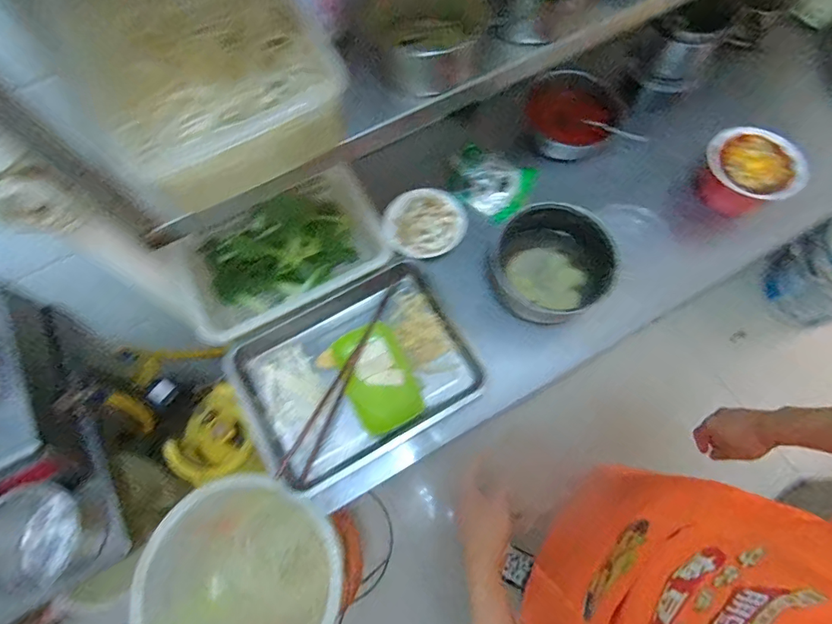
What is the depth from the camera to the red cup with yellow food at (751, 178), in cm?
86.9
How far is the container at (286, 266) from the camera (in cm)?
83.0
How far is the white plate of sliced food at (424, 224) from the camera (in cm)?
86.2
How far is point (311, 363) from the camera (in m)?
0.760
